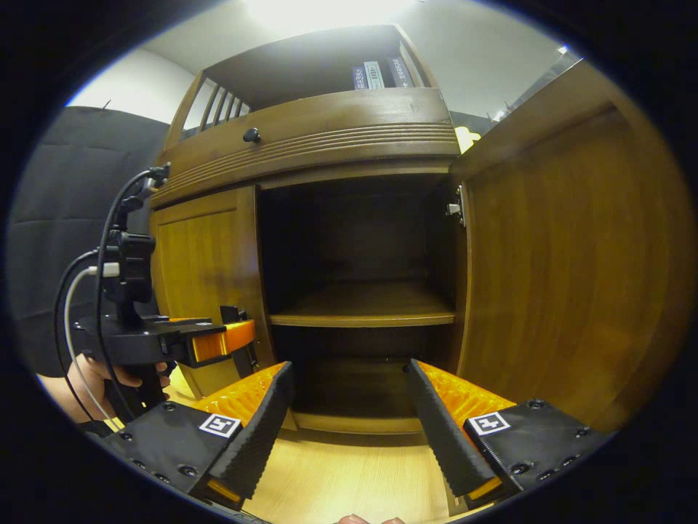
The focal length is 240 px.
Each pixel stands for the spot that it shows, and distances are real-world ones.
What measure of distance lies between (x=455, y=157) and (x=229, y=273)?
1.184 ft

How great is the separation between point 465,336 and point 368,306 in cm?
16.9

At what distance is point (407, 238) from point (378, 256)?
0.097 m

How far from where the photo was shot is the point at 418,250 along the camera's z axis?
2.000 feet

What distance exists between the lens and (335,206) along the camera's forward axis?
610 mm

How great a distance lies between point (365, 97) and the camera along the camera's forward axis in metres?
0.257

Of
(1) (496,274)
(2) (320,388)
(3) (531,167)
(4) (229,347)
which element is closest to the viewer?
(3) (531,167)

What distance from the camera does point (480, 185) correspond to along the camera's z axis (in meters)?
0.196

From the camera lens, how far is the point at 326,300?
0.424 metres

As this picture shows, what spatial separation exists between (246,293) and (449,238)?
30.9 centimetres

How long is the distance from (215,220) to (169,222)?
0.123m

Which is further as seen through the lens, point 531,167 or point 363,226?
point 363,226

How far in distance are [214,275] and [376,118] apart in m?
0.345

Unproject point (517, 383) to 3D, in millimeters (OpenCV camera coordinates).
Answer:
(134, 108, 123)

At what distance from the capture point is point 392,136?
0.256m

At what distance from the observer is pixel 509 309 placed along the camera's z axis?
0.156m

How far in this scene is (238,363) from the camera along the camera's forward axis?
28.1 cm

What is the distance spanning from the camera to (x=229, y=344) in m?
0.238

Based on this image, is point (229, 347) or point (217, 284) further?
point (217, 284)

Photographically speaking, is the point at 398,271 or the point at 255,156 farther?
the point at 398,271

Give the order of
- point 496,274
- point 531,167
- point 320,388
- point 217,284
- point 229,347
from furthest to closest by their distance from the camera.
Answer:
point 320,388
point 217,284
point 229,347
point 496,274
point 531,167

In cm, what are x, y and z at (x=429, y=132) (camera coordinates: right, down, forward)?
(10.5, -19.3, 24.8)

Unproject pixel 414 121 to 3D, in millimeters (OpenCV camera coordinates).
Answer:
(88, -215, 250)
